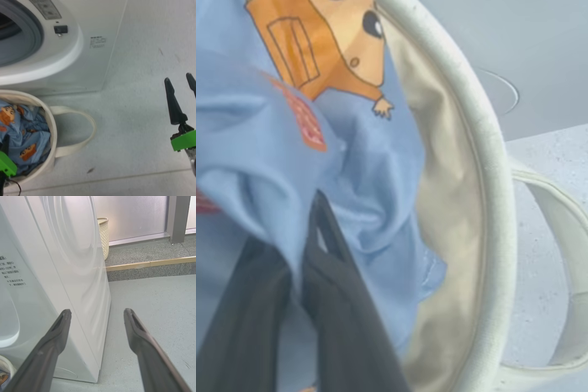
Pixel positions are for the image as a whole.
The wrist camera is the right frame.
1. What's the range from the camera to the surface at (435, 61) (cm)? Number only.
16.8
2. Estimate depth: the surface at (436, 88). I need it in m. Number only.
0.174
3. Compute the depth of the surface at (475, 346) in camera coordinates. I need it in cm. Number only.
16.9
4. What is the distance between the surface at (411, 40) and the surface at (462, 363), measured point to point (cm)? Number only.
12.8
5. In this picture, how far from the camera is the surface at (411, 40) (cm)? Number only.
16.5
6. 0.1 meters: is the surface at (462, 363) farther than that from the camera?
yes
